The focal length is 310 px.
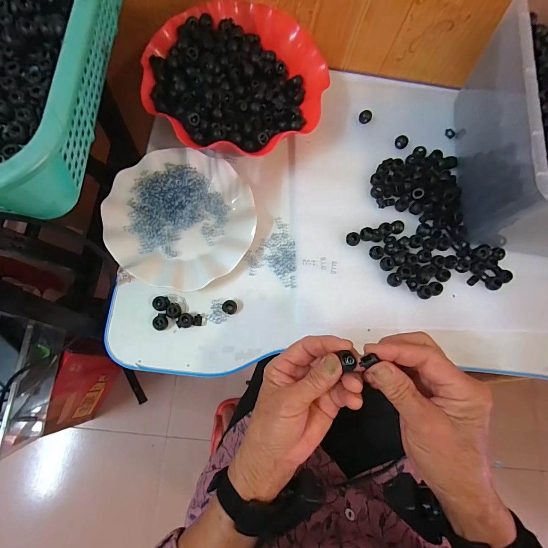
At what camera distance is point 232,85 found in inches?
16.41

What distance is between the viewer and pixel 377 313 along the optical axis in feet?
1.290

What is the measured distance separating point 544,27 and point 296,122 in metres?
0.318

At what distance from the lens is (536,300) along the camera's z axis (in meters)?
0.422

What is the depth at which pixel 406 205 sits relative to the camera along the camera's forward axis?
0.435 metres

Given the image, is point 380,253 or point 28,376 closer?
point 380,253

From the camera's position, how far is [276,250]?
0.405 meters

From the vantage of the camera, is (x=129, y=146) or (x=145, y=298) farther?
(x=129, y=146)

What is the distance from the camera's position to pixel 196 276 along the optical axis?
0.366 m

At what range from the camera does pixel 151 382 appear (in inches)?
35.94

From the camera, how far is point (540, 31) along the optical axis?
0.414m

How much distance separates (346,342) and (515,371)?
29.0 centimetres

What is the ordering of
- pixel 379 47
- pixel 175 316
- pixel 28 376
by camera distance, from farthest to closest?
1. pixel 28 376
2. pixel 379 47
3. pixel 175 316

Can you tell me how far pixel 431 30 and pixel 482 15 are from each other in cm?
5.9

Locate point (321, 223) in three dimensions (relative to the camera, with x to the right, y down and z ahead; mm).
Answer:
(62, -65, 419)

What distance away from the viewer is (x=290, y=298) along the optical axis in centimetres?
38.8

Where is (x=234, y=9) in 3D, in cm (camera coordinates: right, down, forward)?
(-5.3, -34.1, 42.6)

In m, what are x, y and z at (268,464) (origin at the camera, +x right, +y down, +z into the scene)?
(-0.006, 0.170, 0.259)

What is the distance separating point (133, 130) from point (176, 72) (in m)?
0.226

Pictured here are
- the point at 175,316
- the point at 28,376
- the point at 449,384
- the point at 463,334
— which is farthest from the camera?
the point at 28,376

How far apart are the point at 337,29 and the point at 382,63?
0.092 meters

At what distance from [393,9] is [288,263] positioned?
1.195 feet

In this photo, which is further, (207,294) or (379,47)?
(379,47)
